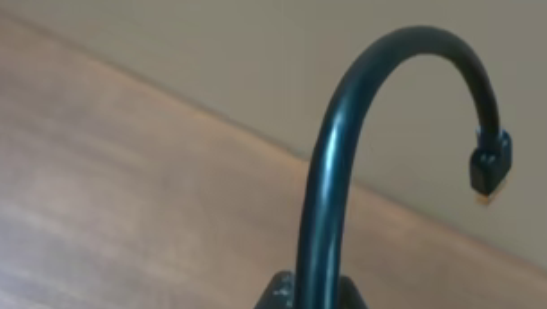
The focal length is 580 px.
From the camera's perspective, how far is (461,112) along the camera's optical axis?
531 mm

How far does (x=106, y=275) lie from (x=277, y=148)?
0.224 metres

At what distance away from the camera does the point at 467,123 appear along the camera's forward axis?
537mm

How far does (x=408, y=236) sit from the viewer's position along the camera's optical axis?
61.9 centimetres

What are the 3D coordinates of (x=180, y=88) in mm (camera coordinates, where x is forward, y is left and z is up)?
(637, 100, 72)

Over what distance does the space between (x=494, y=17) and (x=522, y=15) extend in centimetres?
2.2

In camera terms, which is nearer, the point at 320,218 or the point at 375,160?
the point at 320,218

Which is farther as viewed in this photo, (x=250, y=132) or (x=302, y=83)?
(x=250, y=132)

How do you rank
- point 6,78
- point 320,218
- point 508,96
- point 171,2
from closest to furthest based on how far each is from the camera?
point 320,218, point 508,96, point 171,2, point 6,78

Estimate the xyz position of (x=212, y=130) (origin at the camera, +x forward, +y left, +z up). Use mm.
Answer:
(630, 64, 27)

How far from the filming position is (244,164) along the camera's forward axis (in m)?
0.616

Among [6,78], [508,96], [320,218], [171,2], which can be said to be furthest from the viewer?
[6,78]

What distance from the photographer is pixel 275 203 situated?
598mm

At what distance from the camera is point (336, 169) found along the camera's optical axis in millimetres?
86

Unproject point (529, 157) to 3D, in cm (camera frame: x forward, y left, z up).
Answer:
(54.0, -24.5, -0.3)

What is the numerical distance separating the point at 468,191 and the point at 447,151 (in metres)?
0.057

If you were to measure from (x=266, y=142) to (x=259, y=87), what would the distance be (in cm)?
7.2

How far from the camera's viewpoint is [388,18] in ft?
1.601

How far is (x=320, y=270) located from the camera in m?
0.080

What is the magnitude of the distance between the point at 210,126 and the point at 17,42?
0.730ft

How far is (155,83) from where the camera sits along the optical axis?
25.30 inches

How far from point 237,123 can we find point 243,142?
2.5 cm

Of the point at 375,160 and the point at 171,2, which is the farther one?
the point at 375,160
